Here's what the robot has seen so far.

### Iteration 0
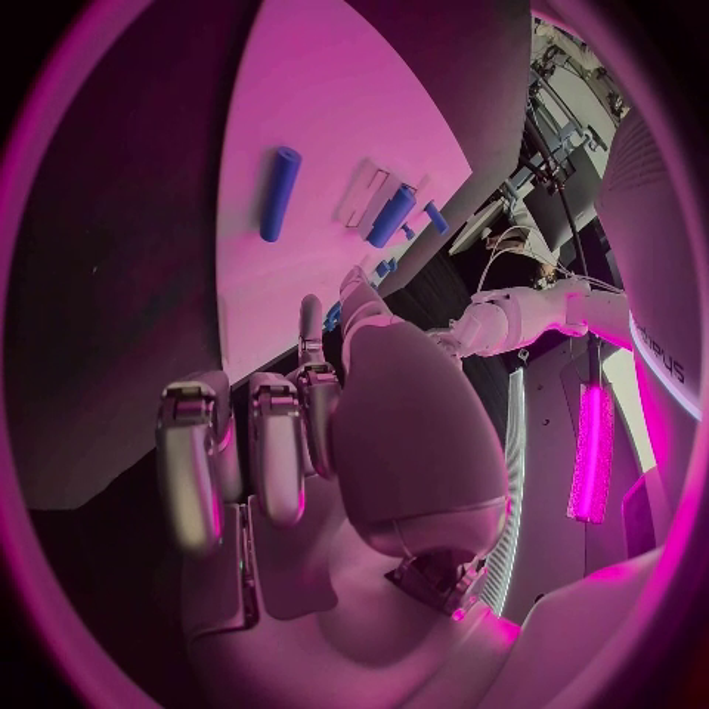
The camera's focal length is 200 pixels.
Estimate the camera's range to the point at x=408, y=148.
~13.8 cm
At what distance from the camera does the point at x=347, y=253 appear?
~23.7 cm

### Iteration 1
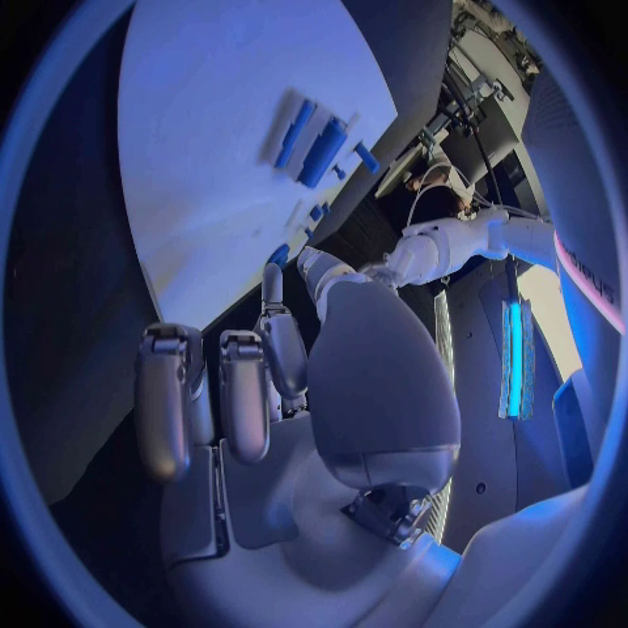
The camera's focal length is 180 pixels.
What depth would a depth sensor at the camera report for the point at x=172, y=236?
~10.5 cm
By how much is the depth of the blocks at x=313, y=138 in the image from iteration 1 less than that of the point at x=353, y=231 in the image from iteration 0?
8.1 cm
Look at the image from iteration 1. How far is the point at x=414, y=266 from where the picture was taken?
~30.3 cm
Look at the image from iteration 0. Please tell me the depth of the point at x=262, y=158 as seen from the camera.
~8.1 cm
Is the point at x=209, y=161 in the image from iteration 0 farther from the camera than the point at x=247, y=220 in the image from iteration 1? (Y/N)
N
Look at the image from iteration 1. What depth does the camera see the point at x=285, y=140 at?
~11.2 cm
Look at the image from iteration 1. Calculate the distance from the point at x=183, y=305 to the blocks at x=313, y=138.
~20.5 cm
